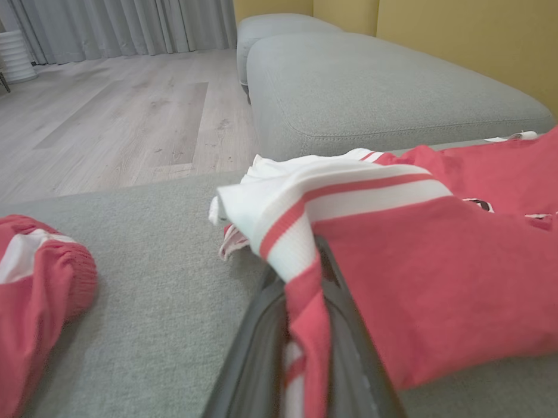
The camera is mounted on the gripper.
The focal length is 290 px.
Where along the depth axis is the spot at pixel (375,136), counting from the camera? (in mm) The spot at pixel (375,136) sits 471 mm from the camera.
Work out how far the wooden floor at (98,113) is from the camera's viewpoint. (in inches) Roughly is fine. Along the camera's viewing axis, the wooden floor at (98,113) is 65 in out.
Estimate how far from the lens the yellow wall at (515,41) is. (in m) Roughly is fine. From the viewpoint of this photo, the yellow wall at (515,41) is 0.64 m away.
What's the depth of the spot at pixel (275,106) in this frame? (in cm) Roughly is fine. In camera coordinates, the spot at pixel (275,106) has a depth of 62 cm.
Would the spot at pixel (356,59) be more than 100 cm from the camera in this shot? no
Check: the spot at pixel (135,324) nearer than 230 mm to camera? yes
